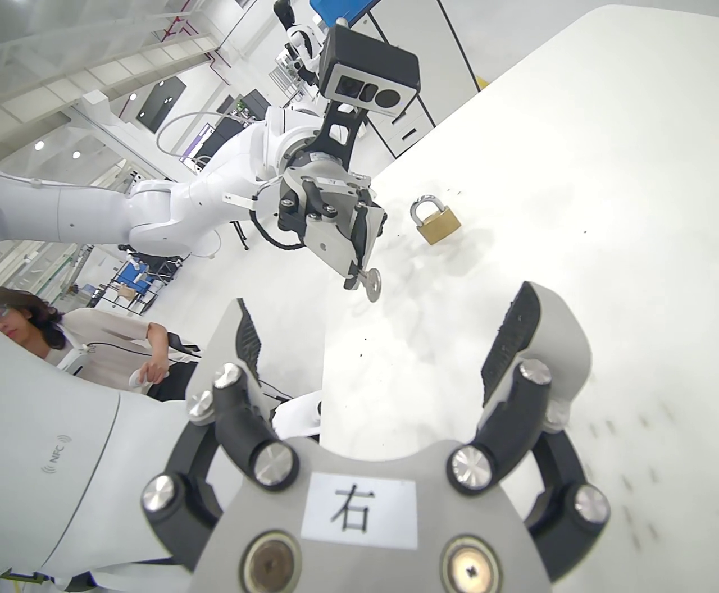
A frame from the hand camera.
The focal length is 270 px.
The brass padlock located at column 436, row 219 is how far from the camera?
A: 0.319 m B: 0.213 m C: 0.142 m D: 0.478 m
A: 0.319 m
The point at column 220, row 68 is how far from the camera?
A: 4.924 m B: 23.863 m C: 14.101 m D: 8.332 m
A: 4.924 m
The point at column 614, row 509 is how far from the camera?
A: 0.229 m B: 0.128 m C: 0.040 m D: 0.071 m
B: 0.128 m
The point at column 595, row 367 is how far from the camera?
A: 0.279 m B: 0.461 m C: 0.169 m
C: 0.169 m
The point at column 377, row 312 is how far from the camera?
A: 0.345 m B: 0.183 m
A: 0.345 m
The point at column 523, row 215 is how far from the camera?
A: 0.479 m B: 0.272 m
B: 0.272 m
